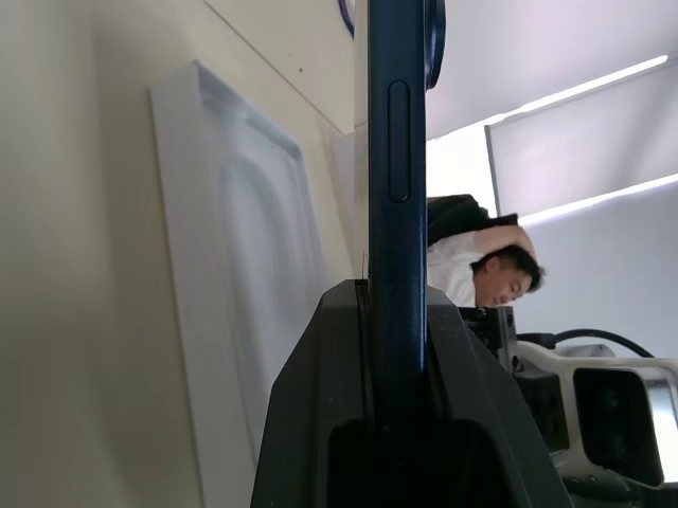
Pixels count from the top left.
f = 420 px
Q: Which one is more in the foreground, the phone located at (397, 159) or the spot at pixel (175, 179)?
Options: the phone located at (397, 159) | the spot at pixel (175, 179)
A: the phone located at (397, 159)
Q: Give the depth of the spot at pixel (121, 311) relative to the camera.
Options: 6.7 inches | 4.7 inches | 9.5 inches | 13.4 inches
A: 4.7 inches
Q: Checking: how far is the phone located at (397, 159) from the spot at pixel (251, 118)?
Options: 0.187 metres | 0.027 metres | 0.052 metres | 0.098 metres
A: 0.187 metres
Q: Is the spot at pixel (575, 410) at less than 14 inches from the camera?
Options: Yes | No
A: Yes
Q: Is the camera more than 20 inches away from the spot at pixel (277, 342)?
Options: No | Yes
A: No
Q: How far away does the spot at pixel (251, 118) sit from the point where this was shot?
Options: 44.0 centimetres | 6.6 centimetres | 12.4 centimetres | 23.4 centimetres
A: 23.4 centimetres
